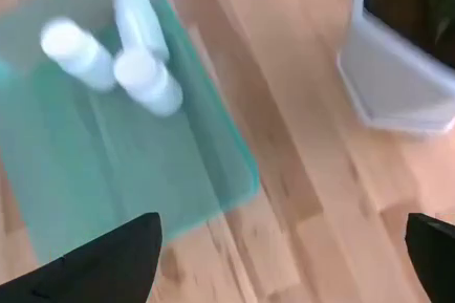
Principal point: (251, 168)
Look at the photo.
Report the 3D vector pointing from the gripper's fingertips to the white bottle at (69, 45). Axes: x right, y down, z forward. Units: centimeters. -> (-17.2, -12.3, 18.1)
